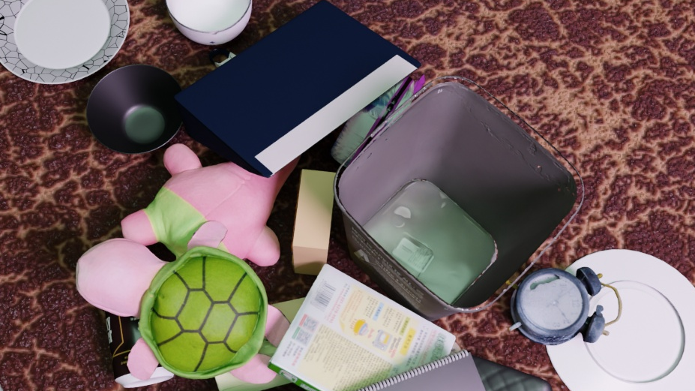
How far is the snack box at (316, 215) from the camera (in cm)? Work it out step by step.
Edge pixels: (319, 170), (307, 274)
Actual size: about 12.2 cm
Size in the image = sqrt((319 - 307)^2 + (274 - 170)^2) = 105 px
Focal length: about 690 px
Depth = focal length * actual size / size in the image = 690 * 12.2 / 105 = 80.2 cm
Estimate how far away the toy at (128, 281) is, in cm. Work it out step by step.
Edge pixels: (95, 306), (275, 308)
Actual size: about 19.2 cm
Size in the image = sqrt((275 - 95)^2 + (308 - 306)^2) = 180 px
Depth = focal length * actual size / size in the image = 690 * 19.2 / 180 = 73.6 cm
